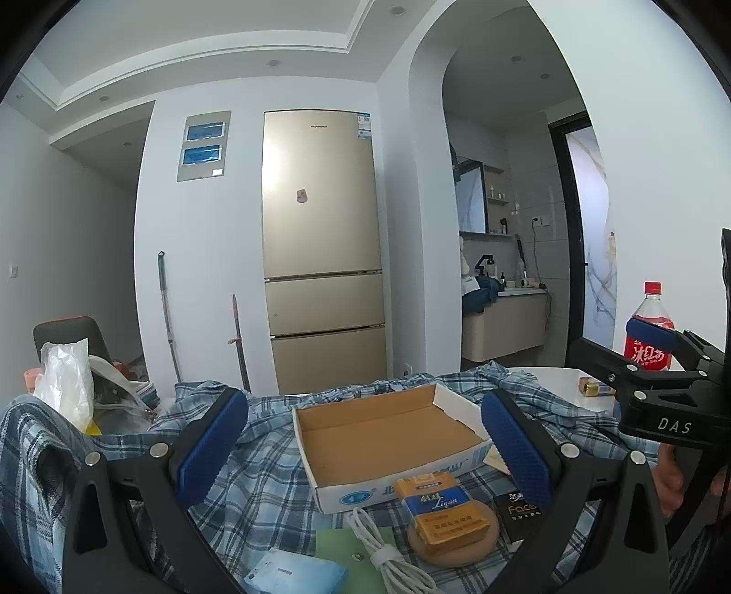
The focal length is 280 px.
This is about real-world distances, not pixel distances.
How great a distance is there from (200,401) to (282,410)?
0.148 meters

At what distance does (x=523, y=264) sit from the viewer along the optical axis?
6.727 ft

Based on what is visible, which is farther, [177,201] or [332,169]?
[177,201]

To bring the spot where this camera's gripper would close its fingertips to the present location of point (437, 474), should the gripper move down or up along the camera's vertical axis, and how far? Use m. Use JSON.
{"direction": "down", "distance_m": 0.127}

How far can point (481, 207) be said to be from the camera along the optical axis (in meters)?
2.017

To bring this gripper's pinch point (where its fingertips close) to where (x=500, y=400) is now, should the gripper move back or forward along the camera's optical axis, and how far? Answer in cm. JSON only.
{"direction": "back", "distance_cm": 3.8}

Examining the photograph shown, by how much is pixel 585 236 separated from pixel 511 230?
0.694 metres

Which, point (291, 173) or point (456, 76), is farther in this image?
point (456, 76)

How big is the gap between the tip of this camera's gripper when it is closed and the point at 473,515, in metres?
0.163

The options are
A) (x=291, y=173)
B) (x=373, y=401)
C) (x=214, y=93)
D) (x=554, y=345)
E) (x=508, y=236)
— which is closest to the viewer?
(x=373, y=401)

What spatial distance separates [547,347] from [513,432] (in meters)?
2.349

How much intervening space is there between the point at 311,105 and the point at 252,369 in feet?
5.948

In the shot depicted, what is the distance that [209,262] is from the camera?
1.488 m

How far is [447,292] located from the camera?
1.480 m

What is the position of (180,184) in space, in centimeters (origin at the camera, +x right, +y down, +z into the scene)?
(-117.1, -78.2, 136.5)

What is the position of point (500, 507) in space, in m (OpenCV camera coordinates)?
(0.122, 0.180, 0.184)

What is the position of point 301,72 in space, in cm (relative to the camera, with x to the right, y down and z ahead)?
(-45.7, -169.1, 144.6)

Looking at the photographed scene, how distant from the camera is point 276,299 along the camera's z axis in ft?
3.795

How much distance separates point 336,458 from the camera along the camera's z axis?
31.8 centimetres

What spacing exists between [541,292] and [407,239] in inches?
39.70

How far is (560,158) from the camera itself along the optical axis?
154.0 cm

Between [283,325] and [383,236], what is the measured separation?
0.970 meters

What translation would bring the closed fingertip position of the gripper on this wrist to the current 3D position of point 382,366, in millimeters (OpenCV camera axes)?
(82, 243, 1194)

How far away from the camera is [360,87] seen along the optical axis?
162.5 centimetres

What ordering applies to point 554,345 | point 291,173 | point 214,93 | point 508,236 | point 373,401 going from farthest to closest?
point 508,236, point 554,345, point 214,93, point 291,173, point 373,401

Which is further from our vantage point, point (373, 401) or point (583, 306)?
point (583, 306)

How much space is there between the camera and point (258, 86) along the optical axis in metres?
1.411
